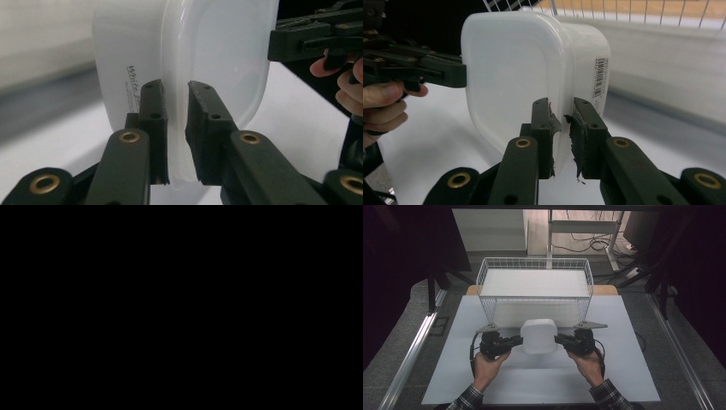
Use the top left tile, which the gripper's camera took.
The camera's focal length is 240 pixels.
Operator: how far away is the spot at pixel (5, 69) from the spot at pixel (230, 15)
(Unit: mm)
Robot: About 193 millimeters.
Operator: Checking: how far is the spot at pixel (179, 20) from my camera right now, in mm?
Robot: About 108 millimeters.
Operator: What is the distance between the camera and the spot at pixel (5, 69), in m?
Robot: About 0.201 meters.
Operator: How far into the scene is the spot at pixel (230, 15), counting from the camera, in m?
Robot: About 0.168 meters.
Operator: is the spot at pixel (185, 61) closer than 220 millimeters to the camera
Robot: Yep.
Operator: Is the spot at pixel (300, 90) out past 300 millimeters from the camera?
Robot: Yep.
